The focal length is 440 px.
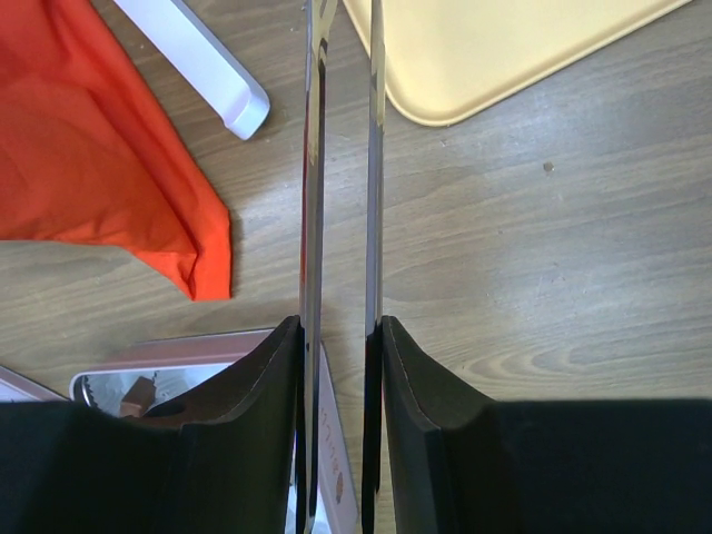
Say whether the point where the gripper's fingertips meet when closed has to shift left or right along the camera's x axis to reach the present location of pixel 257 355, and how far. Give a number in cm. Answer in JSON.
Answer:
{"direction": "left", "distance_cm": 1.9}

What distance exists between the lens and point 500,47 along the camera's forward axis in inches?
10.17

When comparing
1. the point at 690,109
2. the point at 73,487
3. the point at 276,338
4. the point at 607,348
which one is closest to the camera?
the point at 73,487

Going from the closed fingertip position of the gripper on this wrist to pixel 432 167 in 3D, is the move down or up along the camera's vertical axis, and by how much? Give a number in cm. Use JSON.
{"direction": "up", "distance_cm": 8.6}

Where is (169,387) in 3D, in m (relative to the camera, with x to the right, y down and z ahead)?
(-0.154, 0.096, 0.353)

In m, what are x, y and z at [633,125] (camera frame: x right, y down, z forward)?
(0.162, -0.085, 0.255)

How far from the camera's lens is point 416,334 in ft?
1.019

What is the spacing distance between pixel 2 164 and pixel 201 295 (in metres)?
0.160

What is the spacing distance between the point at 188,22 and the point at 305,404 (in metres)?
0.265

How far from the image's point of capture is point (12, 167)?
195 millimetres

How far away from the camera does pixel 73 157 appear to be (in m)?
0.227

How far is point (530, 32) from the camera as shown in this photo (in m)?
0.253

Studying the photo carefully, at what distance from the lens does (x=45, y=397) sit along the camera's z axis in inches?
15.43

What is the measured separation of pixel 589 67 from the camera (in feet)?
0.832

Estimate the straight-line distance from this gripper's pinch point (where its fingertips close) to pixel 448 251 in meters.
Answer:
0.162

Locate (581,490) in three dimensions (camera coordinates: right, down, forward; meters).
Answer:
(0.015, 0.015, 0.029)

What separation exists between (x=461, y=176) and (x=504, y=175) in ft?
0.088

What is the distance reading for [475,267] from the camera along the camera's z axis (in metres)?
0.292

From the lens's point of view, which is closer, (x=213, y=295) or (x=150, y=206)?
(x=150, y=206)

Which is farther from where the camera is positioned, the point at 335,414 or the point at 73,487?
the point at 335,414

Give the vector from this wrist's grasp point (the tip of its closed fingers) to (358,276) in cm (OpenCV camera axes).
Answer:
(0.6, -1.5, 16.2)

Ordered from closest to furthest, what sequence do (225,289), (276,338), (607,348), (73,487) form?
(73,487)
(276,338)
(607,348)
(225,289)

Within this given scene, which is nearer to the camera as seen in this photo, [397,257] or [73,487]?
[73,487]

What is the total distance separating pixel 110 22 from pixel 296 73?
0.474 ft

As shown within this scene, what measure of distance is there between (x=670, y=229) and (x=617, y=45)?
0.372 ft

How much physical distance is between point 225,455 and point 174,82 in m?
0.313

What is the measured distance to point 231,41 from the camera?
11.54 inches
